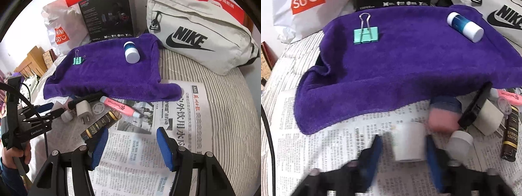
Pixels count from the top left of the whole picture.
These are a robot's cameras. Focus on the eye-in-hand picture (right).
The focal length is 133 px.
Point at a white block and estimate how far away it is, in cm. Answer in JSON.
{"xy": [409, 141], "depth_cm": 10.4}
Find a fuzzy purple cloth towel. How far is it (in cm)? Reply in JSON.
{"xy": [416, 62], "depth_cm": 17.9}
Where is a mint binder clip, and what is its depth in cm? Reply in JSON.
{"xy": [366, 35], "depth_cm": 19.9}
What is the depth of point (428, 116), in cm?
14.4
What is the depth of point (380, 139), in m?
0.114
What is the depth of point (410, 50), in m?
0.193
